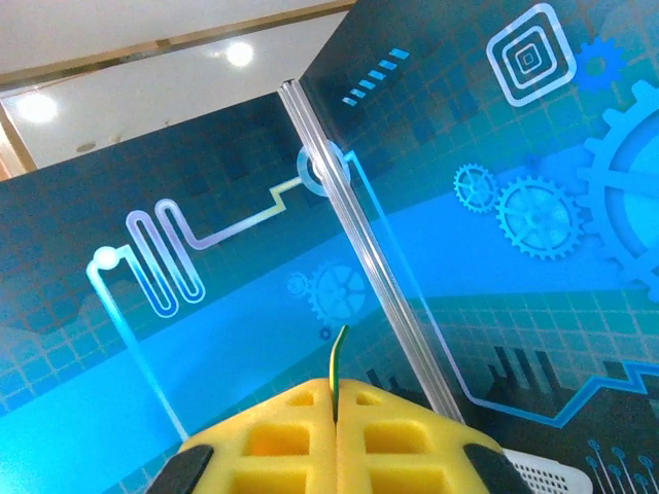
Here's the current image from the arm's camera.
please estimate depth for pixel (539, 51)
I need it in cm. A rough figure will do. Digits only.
45
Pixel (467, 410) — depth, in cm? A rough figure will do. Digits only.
90
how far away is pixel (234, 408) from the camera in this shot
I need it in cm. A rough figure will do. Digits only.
76
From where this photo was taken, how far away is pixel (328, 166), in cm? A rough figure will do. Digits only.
87
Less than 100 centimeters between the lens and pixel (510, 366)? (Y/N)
Y.
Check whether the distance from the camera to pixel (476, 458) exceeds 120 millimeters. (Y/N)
N.
